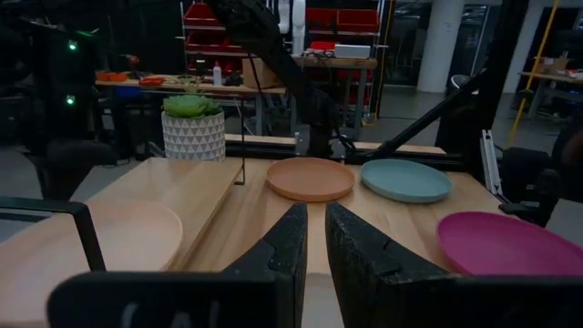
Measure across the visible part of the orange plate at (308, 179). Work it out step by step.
Real size ≈ 18.4 cm
Edges: (267, 179), (354, 179)
Size in pixels = 354 − 267 = 87 px
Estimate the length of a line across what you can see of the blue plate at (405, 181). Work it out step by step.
Real size ≈ 17.8 cm
Edges: (361, 174), (450, 189)
Size in pixels = √((450 − 361)² + (189 − 174)²) = 90 px
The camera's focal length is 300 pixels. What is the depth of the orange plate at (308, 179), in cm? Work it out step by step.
Distance from the camera = focal length × real size ÷ size in pixels = 300 × 18.4 ÷ 87 = 63.4 cm
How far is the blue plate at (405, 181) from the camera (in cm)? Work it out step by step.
Distance from the camera = focal length × real size ÷ size in pixels = 300 × 17.8 ÷ 90 = 59.3 cm
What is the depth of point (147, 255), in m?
0.318
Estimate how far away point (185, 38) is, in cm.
349.1
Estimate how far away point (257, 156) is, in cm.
73.8
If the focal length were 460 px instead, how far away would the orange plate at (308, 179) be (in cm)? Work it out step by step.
Distance from the camera = focal length × real size ÷ size in pixels = 460 × 18.4 ÷ 87 = 97.3 cm
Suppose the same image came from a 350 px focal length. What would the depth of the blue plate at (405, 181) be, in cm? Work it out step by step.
Distance from the camera = focal length × real size ÷ size in pixels = 350 × 17.8 ÷ 90 = 69.2 cm
